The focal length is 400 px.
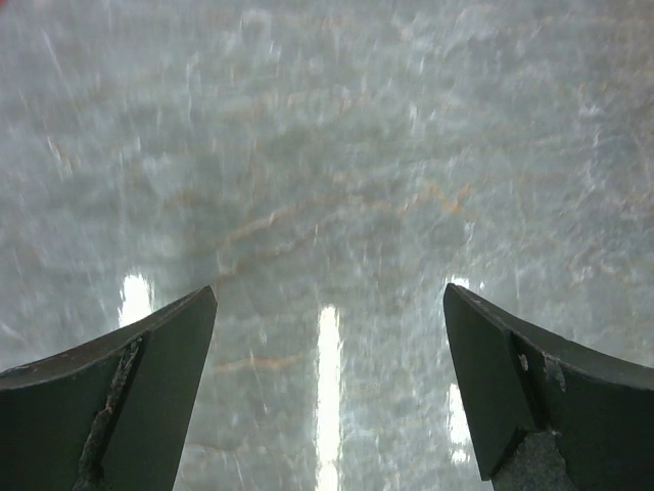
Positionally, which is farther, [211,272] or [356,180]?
[356,180]

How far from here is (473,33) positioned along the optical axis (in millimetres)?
340

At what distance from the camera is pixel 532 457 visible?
84mm

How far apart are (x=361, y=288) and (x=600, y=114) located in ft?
0.974

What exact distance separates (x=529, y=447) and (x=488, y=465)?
28 millimetres

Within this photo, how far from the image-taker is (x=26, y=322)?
229mm

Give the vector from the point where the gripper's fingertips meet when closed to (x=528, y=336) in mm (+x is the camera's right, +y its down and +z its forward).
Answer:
(48, 2, -56)

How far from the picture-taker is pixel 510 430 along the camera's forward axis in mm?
94

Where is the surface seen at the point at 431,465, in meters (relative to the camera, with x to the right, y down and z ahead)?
(0.075, 0.165, 0.301)

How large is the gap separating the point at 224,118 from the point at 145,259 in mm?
107

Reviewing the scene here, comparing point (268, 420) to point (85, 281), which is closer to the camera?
point (85, 281)

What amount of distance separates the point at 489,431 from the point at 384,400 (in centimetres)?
19.7

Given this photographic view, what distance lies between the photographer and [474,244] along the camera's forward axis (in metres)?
0.326

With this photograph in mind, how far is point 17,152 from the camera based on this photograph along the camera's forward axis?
23.4 cm

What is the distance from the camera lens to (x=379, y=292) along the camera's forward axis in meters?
0.297

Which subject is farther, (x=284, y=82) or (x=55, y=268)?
(x=284, y=82)

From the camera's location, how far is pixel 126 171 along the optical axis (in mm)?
251

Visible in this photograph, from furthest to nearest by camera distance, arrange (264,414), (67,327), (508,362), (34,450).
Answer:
(264,414) → (67,327) → (508,362) → (34,450)

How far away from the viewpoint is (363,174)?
0.300 meters

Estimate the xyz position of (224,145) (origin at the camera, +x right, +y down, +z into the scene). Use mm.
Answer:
(-73, -69, 270)

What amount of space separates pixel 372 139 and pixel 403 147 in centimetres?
2.6

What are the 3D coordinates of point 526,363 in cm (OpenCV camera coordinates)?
(4.2, 2.5, 8.6)

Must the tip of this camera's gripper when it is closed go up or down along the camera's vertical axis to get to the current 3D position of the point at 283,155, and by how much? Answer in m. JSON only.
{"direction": "up", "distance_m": 0.083}

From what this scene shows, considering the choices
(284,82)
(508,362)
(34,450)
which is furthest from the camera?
(284,82)

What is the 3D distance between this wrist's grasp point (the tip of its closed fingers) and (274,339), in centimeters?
13.5

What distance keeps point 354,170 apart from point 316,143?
0.111 feet

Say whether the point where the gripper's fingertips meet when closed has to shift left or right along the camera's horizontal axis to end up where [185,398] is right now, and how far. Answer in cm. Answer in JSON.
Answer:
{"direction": "left", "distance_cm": 4.2}
